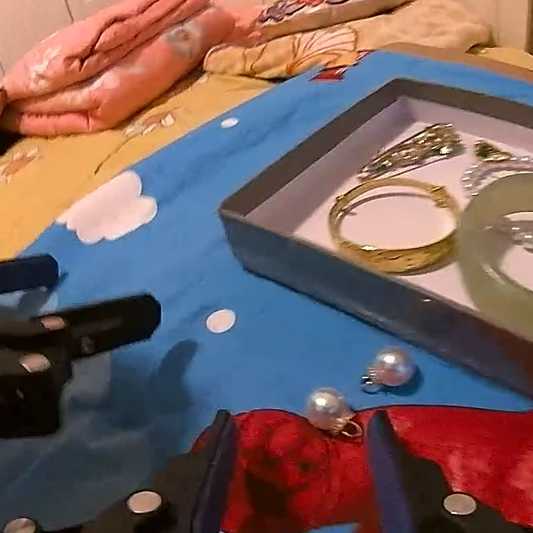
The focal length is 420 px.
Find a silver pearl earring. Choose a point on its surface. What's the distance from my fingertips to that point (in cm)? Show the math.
Where the fingertips would meet: pixel (304, 437), depth ≈ 12.9 cm
Silver pearl earring: pixel (391, 370), depth ≈ 13.6 cm
Forward = object depth - fingertip depth = 13.6 - 12.9 = 0.7 cm
Right of the fingertips ≈ 2.9 cm
Down from the fingertips ≈ -2.0 cm
Straight-line distance = sqrt(forward^2 + right^2 + down^2) = sqrt(0.7^2 + 2.9^2 + (-2.0)^2) = 3.6 cm
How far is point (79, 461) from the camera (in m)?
0.141
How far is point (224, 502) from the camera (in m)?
0.092
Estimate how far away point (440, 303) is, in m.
0.124
